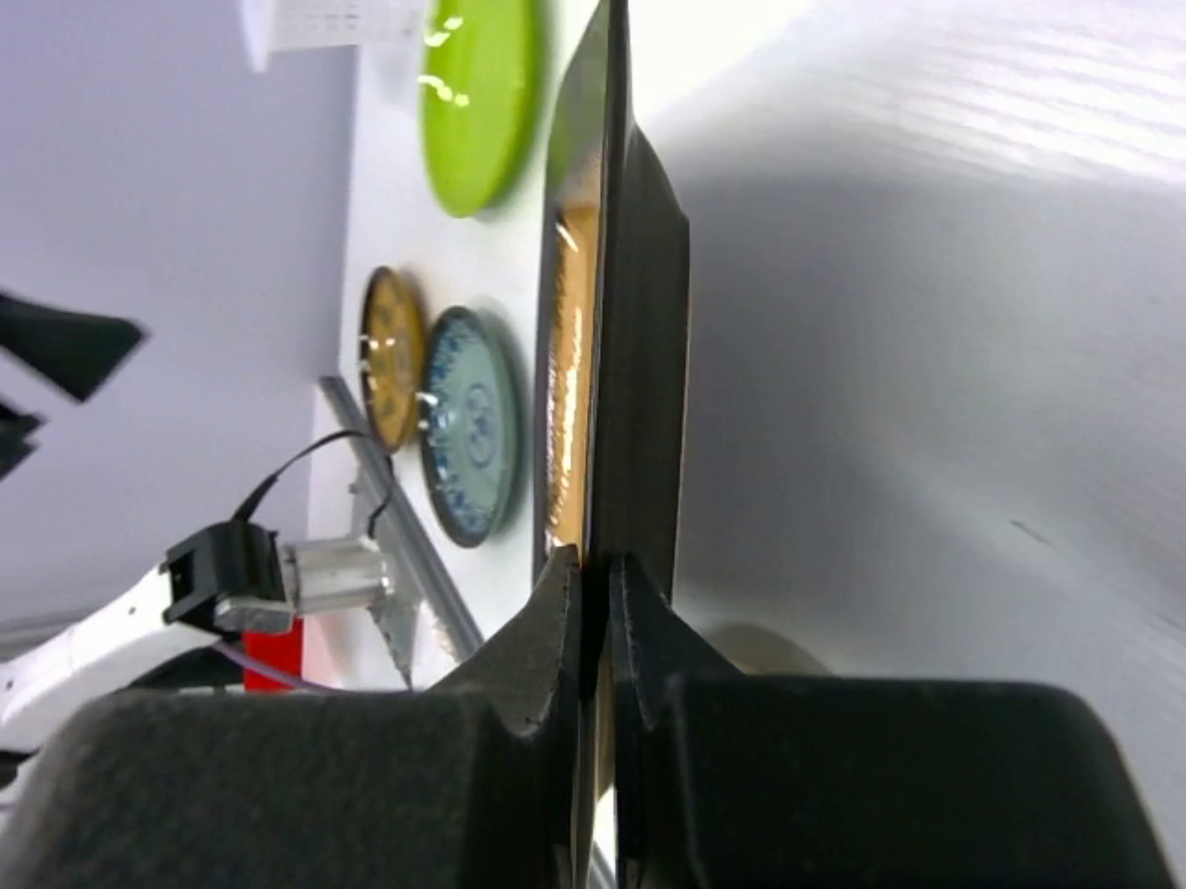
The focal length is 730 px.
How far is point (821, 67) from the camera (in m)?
0.23
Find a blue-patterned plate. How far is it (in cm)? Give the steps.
Pixel: (467, 402)
Edges: (470, 312), (470, 545)
Size in pixels = 545 - 312 = 233 px
Physical size ≈ 14.4 cm
Depth = focal length · physical size / size in pixels = 730 · 14.4 / 233 = 45.1 cm
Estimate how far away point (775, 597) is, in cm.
25.6
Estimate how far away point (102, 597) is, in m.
0.87
